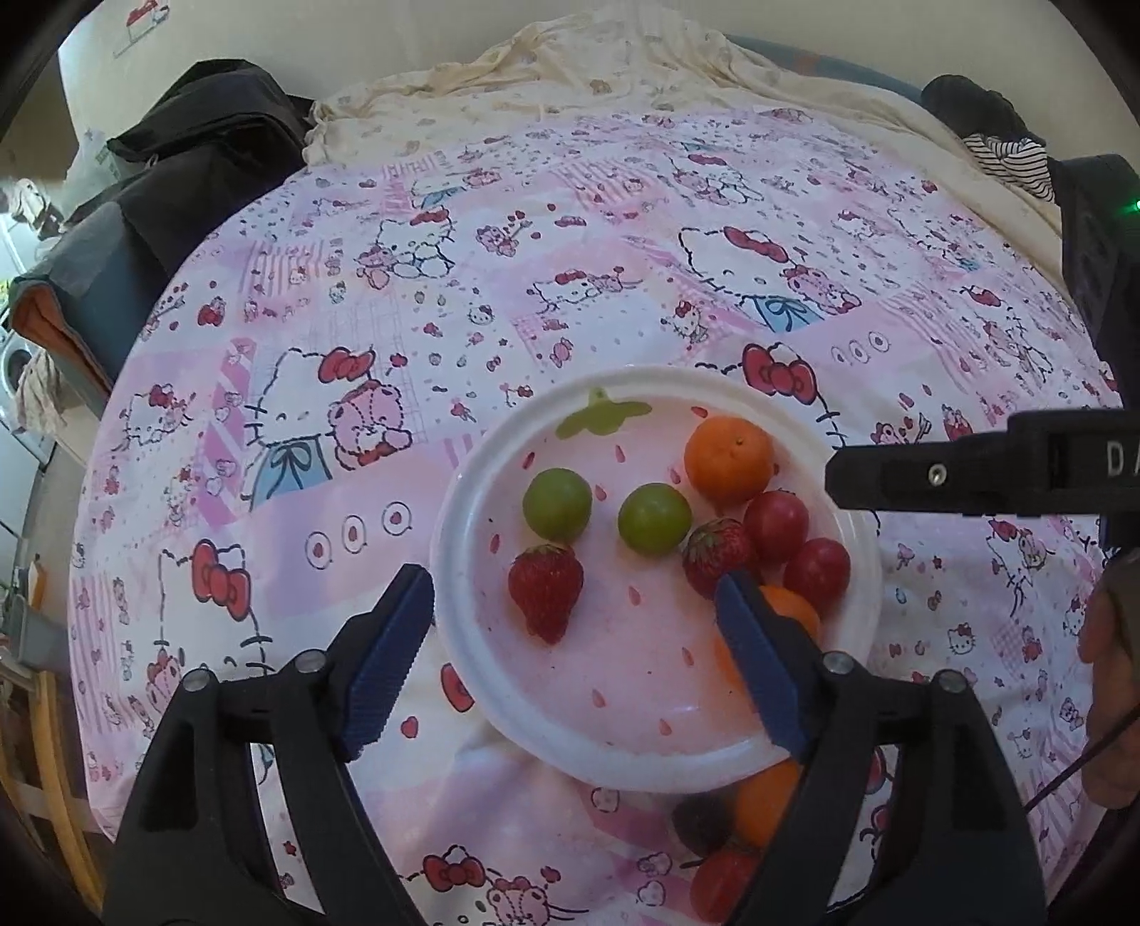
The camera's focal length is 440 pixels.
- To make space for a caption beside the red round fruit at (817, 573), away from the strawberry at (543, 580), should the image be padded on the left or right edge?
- right
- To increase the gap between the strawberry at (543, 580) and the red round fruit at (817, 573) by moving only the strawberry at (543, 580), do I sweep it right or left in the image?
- left
